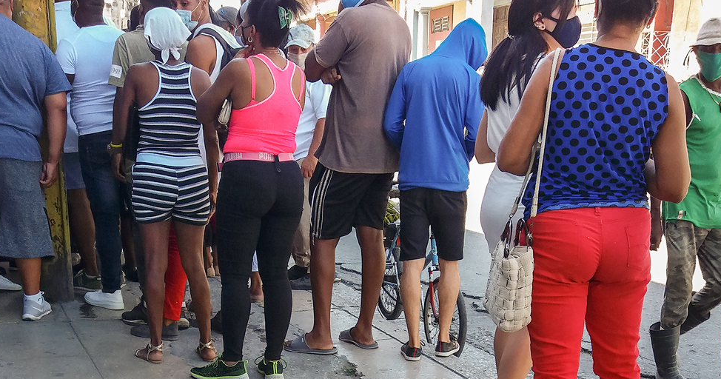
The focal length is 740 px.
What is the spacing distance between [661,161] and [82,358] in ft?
9.94

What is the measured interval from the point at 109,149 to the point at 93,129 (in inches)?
9.0

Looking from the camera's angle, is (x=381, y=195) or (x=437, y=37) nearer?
(x=381, y=195)

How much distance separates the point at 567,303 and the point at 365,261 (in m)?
2.08

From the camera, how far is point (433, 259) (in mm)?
4625

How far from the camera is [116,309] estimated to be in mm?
4788

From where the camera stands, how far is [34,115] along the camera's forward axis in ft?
14.4

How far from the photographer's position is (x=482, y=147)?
3152mm

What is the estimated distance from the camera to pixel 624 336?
8.16ft

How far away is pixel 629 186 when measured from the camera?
2418 mm

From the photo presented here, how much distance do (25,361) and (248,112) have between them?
1767 millimetres

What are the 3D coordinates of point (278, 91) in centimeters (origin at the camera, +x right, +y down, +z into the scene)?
(-40, -48, 360)

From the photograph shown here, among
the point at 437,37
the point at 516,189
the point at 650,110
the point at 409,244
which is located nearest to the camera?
the point at 650,110

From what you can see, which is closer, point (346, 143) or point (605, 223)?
point (605, 223)

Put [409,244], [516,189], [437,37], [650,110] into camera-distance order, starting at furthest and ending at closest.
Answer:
[437,37] > [409,244] > [516,189] > [650,110]

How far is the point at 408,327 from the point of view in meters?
4.23

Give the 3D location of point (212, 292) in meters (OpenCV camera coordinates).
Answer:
(-1.09, 0.75, 5.40)

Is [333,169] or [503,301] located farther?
[333,169]

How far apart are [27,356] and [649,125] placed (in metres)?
3.26

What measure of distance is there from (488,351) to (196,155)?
2.14 meters

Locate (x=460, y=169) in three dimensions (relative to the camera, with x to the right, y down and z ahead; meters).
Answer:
(0.56, -0.11, 4.12)

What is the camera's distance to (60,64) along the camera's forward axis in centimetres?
468

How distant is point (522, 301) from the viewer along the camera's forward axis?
237 cm
